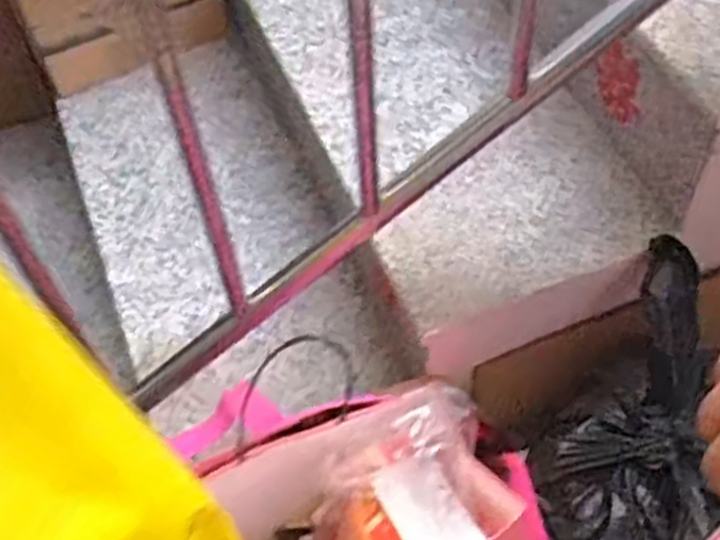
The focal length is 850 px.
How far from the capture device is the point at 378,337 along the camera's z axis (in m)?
0.99

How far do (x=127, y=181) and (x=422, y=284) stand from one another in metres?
0.52

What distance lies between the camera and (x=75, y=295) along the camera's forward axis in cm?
130.1

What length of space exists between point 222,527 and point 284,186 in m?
0.78

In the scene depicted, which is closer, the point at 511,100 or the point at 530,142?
the point at 511,100

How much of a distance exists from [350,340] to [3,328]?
683 millimetres

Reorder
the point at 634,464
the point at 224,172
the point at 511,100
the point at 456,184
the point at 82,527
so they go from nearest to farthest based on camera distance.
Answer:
the point at 82,527, the point at 511,100, the point at 634,464, the point at 456,184, the point at 224,172

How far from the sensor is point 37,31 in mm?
1216

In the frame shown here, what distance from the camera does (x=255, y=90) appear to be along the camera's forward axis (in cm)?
127.6

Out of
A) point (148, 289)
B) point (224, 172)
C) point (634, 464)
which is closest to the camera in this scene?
point (634, 464)

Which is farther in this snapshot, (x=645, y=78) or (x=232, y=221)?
(x=232, y=221)

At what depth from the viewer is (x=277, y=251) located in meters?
1.11

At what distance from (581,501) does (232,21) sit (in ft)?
2.83

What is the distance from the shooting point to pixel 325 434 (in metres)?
0.61

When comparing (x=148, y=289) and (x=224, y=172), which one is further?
(x=224, y=172)

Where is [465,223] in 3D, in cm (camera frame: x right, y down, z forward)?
(11.2, -4.9, 88.9)

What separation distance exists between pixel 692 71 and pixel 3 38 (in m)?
0.98

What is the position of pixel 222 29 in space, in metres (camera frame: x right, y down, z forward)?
(-0.202, -0.355, 1.283)

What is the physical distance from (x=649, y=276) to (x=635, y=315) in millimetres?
45

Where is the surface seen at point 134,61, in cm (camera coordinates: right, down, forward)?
(-32.4, -30.1, 126.2)

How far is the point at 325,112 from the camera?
0.99m

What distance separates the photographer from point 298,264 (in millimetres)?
757

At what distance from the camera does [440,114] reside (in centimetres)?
98.6
